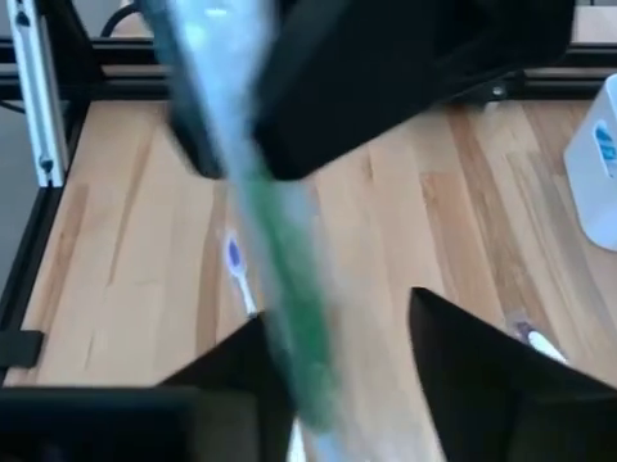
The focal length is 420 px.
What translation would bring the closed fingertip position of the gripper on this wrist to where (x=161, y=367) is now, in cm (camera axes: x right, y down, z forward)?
(-11.8, 7.8, 18.8)

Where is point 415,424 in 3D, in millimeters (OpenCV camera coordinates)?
(73, 132, 280)

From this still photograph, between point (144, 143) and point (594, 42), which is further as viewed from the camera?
point (594, 42)

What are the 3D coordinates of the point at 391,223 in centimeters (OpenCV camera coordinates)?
(7.3, -0.6, 36.4)

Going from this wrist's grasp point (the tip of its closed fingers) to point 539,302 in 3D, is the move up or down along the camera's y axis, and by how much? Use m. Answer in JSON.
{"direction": "down", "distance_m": 0.038}

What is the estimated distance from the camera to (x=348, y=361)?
0.987 ft

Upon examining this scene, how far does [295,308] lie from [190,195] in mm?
328

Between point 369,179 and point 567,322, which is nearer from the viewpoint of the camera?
point 567,322

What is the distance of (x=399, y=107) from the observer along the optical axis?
0.064 meters

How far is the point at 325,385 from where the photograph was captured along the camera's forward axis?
0.076 m

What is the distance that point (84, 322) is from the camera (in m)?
0.312

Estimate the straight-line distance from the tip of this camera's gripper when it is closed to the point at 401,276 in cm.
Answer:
23.7

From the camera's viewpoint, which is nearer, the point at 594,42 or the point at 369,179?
the point at 369,179

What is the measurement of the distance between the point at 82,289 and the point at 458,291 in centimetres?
29.6

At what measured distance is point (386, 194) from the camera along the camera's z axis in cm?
38.0

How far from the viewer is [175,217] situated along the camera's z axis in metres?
0.362

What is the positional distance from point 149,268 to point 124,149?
0.442 feet

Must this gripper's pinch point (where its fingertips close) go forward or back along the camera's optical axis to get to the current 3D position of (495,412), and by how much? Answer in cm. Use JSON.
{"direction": "back", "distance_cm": 4.6}

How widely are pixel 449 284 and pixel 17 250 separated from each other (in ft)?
1.156

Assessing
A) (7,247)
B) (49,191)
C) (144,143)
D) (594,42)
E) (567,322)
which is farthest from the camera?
(594,42)

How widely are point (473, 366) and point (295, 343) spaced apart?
0.100 ft

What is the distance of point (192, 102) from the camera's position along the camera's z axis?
0.170 feet

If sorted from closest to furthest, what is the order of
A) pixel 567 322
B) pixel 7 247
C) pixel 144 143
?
pixel 567 322 → pixel 7 247 → pixel 144 143

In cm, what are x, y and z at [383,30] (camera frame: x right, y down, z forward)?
(1.0, -2.7, 5.6)

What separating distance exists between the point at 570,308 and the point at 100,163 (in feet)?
1.401

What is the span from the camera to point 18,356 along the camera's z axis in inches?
11.53

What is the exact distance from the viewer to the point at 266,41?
50mm
